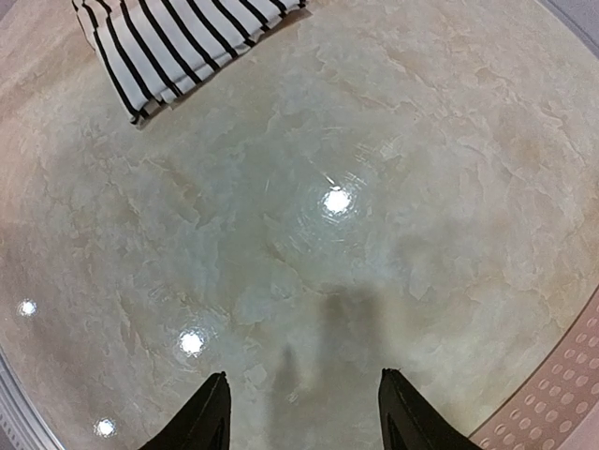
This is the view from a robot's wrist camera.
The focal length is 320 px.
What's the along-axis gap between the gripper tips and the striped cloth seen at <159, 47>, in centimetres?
21.8
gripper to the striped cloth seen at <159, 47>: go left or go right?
left
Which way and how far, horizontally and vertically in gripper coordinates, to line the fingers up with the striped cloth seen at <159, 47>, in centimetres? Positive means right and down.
(-12.6, -13.1)
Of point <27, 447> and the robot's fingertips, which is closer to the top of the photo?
the robot's fingertips
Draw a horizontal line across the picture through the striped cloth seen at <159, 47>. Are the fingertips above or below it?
below
